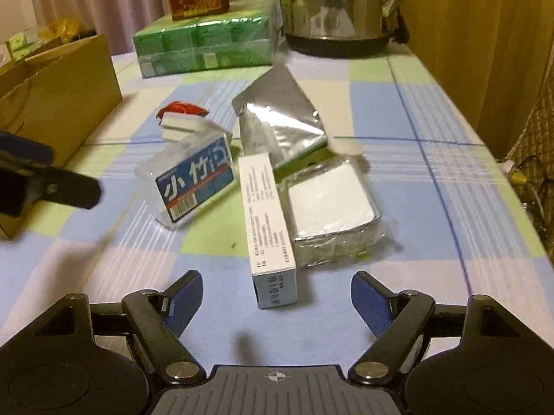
<question>Compute the depth of the cardboard box at (52, 100) in camera coordinates. Measure in cm. Tell me briefly.</question>
<answer>Approximately 33.1cm.</answer>
<question>Compute the depth of the blue label at (190, 182) in camera coordinates. Measure in cm. Tell me briefly.</question>
<answer>Approximately 26.7cm.</answer>
<question>Compute the depth of the foil-wrapped white pack at (330, 210) in camera coordinates. Measure in cm. Tell me briefly.</question>
<answer>Approximately 22.8cm.</answer>
<question>Compute the depth of the long white carton at (269, 220) in camera coordinates. Measure in cm. Tell me briefly.</question>
<answer>Approximately 21.6cm.</answer>
<question>What would you say the width of the long white carton at (269, 220) is? Measure in cm. Tell me briefly.</question>
<answer>2.6cm, roughly.</answer>
